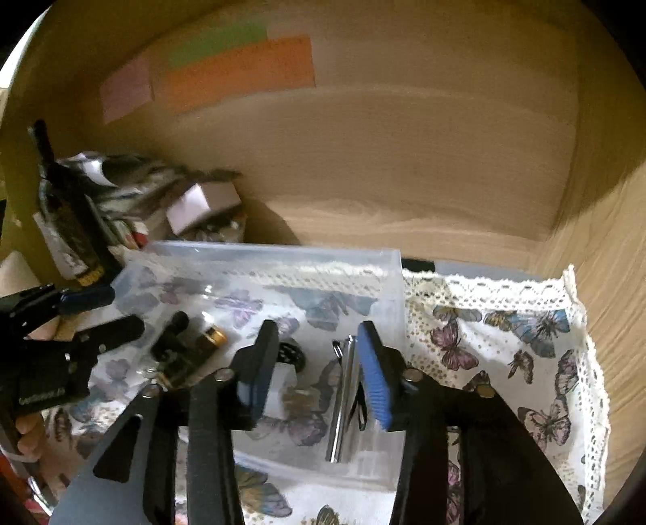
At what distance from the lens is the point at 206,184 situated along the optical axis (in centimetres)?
25.9

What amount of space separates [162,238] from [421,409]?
13.07 inches

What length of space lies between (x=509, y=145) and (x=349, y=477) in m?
0.340

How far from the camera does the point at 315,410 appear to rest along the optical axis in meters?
0.167

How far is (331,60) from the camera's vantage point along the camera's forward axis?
0.187m

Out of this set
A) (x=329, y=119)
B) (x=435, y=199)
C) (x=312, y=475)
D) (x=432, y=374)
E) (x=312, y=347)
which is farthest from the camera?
(x=435, y=199)

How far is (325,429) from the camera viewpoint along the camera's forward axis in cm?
15.5

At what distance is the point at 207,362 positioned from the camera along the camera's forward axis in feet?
0.656

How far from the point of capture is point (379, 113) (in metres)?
0.216

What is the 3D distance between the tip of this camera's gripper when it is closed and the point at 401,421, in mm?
70

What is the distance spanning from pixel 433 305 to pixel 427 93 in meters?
0.217

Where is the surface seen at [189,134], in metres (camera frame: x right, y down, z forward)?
(-0.175, -0.182, 0.274)

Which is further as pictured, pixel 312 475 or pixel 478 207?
pixel 478 207

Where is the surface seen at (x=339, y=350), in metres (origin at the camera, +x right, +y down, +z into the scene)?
(0.019, 0.070, 0.203)

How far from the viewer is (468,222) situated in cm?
26.3

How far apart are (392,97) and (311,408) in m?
0.291

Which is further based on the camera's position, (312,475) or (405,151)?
(405,151)

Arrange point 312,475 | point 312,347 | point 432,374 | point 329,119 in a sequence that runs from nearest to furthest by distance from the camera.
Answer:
point 312,475 → point 432,374 → point 312,347 → point 329,119

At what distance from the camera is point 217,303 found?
0.259m

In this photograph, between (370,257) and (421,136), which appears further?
(421,136)

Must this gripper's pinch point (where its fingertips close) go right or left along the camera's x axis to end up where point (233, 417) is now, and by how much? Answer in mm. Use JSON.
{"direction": "left", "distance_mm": 27}

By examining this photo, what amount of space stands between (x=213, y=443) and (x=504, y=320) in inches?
10.63

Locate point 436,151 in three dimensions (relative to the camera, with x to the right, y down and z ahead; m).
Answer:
(0.128, -0.124, 0.224)

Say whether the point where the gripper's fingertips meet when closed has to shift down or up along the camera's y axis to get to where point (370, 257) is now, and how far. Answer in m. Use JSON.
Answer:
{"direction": "up", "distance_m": 0.044}

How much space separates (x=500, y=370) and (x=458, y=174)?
0.679 feet

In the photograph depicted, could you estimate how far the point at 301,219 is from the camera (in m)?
0.325

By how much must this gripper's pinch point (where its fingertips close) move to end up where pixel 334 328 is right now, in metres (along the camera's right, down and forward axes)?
(0.015, 0.020, 0.097)
